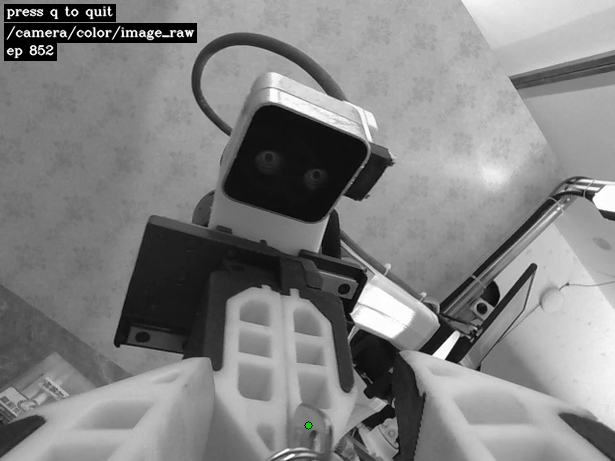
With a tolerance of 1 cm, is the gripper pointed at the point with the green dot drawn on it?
no
